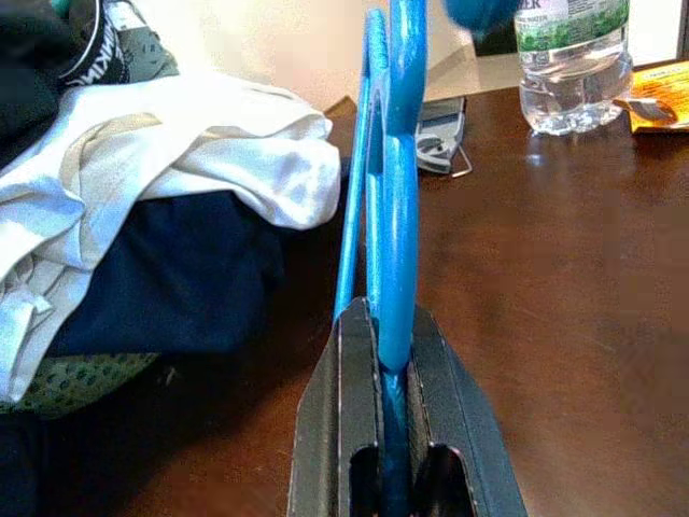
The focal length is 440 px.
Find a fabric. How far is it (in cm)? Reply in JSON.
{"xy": [121, 145], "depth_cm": 21.3}
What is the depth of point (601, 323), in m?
0.23
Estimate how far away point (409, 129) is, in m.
0.07
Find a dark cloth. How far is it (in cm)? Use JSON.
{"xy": [185, 279], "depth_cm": 22.8}
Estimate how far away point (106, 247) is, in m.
0.21
